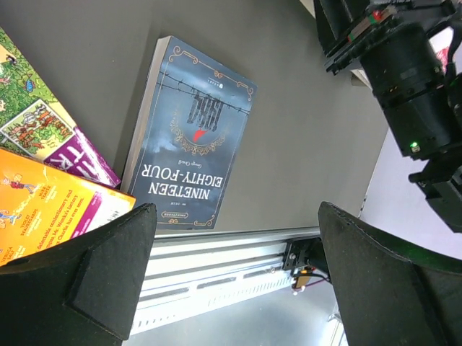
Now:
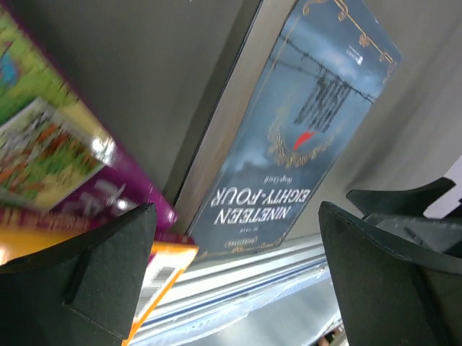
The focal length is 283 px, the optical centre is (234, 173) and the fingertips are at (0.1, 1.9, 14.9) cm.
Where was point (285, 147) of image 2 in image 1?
[186, 139]
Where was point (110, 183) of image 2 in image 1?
[75, 149]
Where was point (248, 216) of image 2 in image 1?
[174, 191]
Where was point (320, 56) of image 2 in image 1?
[190, 83]
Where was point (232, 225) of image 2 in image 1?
[163, 197]
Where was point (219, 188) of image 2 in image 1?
[145, 163]
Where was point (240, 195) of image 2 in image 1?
[163, 172]
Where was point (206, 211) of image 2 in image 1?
[139, 179]
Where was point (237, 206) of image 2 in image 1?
[163, 180]
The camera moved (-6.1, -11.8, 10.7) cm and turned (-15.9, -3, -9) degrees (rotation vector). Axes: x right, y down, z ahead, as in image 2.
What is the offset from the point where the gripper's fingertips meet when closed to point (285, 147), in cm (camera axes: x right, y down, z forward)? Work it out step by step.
In image 1: (186, 139)
Lens distortion: small
Without the rotation = (186, 139) rotated by (15.9, 3, 9) degrees = (211, 49)
Shift in y = 49 - 147 = -98 px
Pixels from centre = 49 - 173 = -124 px
Depth = (focal length * move down - pixels from centre * move ahead) / shift = (283 * (-11.8) - (-124) * 10.7) / (-98) = (-3339.4 - (-1326.8)) / (-98) = -2012.6 / (-98) = 20.5 cm
Right of the camera = (x - centre x) * depth / focal length = (285 - 234) * 20.5 / 283 = 3.7 cm
Down from the camera = (y - centre y) * depth / focal length = (147 - 173) * 20.5 / 283 = -1.9 cm
From the fingertips = (right, down, depth) - fingertips = (3.7, -1.9, 20.5) - (0.1, 1.9, 14.9) = (3.6, -3.8, 5.6) cm
Between the fingers? no
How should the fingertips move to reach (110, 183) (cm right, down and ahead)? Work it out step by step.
In image 1: (75, 149)
Lens distortion: small
Without the rotation = (75, 149) rotated by (15.9, 3, 9) degrees = (95, 42)
Shift in y = 42 - 183 = -141 px
Pixels from centre = 42 - 173 = -131 px
Depth = (focal length * move down - pixels from centre * move ahead) / shift = (283 * (-11.8) - (-131) * 10.7) / (-141) = (-3339.4 - (-1401.7)) / (-141) = -1937.7 / (-141) = 13.7 cm
Right of the camera = (x - centre x) * depth / focal length = (110 - 234) * 13.7 / 283 = -6.0 cm
Down from the camera = (y - centre y) * depth / focal length = (183 - 173) * 13.7 / 283 = 0.5 cm
From the fingertips = (right, down, depth) - fingertips = (-6.0, 0.5, 13.7) - (0.1, 1.9, 14.9) = (-6.1, -1.4, -1.2) cm
Between the fingers? no
